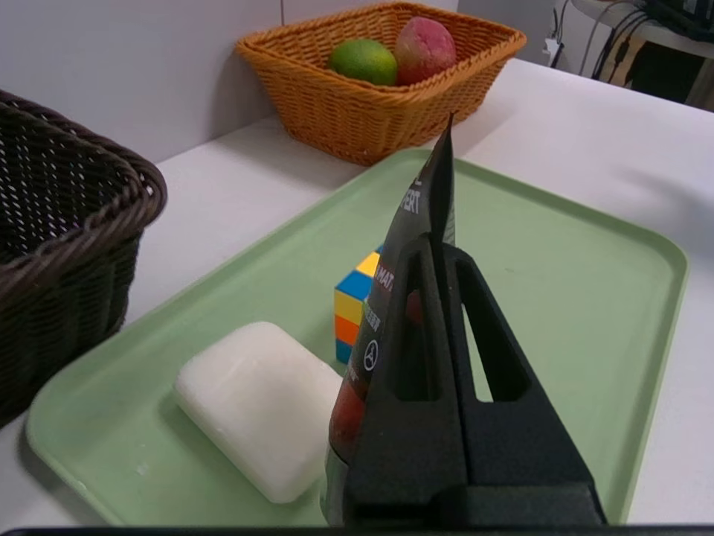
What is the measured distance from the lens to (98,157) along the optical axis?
255 millimetres

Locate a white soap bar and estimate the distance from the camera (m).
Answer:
(257,403), 0.226 m

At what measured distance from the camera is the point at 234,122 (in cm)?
50.1

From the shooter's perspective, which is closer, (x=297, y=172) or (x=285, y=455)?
(x=285, y=455)

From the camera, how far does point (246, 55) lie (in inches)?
17.10

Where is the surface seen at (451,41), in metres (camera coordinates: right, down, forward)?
(0.111, -0.264, 0.552)

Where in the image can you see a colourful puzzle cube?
(352,305)

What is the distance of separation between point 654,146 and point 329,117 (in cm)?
37.9

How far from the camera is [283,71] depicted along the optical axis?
41.7 cm

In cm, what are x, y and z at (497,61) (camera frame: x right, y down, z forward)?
(14.3, -20.8, 47.4)

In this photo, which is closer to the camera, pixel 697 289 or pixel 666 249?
pixel 697 289

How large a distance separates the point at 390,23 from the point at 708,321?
0.500 metres

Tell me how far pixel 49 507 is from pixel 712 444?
1.077ft

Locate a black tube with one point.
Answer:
[406,217]

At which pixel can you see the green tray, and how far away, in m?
(588, 283), 0.338 m

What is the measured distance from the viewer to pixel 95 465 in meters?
0.227

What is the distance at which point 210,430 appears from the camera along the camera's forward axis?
8.84 inches

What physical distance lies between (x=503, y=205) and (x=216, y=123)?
0.949ft

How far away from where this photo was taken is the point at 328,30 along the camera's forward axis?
0.531 metres

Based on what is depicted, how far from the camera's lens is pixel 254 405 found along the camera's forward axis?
22.5 centimetres

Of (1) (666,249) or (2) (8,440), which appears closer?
(2) (8,440)
